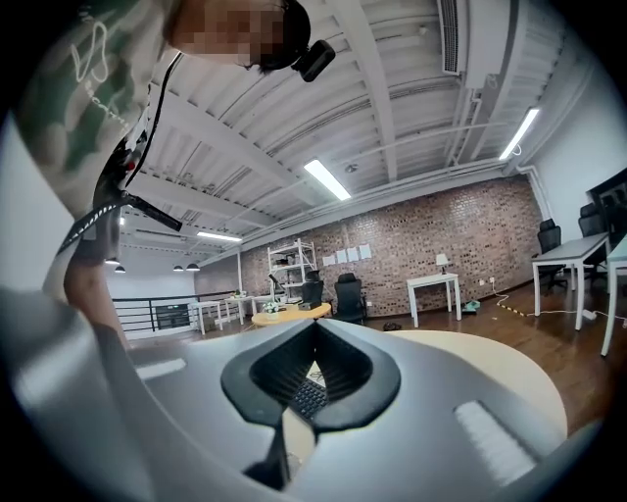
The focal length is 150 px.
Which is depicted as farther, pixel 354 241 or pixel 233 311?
pixel 233 311

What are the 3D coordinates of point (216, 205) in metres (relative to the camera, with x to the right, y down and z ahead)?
(-2.116, -0.840, 2.647)

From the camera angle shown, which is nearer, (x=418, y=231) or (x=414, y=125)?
(x=414, y=125)

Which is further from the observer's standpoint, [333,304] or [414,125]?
[333,304]

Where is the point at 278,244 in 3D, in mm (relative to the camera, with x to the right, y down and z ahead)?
(-1156, -38, 4248)

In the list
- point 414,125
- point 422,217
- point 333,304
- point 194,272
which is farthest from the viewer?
point 194,272

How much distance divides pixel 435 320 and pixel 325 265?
251.7 cm

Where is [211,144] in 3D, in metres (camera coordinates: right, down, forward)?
(-1.205, -1.142, 1.249)

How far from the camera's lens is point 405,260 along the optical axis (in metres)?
2.69

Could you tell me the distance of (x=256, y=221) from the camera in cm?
357.8

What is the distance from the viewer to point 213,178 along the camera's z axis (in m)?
2.14

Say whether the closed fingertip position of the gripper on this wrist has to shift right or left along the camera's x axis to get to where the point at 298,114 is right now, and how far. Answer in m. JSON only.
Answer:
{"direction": "left", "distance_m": 0.227}

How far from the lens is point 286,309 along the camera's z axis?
6.221 ft

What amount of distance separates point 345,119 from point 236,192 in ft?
7.91

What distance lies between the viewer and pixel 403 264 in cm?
270.0

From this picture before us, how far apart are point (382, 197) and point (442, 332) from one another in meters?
2.91

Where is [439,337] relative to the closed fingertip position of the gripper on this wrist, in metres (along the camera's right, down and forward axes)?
(0.608, 0.403, 0.429)

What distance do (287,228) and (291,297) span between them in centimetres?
190.3

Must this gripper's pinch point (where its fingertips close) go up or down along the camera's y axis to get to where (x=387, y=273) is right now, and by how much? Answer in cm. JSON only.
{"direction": "down", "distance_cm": 50.4}

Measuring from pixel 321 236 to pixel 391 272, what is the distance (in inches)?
70.68

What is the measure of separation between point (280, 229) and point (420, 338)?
404.5cm

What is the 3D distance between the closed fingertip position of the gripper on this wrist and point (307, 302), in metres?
1.88

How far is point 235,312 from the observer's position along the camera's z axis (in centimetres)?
427.8

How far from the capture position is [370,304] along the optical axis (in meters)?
2.91

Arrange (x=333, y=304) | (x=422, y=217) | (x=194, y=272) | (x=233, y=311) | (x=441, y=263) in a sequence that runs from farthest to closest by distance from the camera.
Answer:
1. (x=194, y=272)
2. (x=233, y=311)
3. (x=333, y=304)
4. (x=422, y=217)
5. (x=441, y=263)

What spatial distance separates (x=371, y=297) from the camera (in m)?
2.92

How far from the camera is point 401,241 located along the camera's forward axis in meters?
2.76
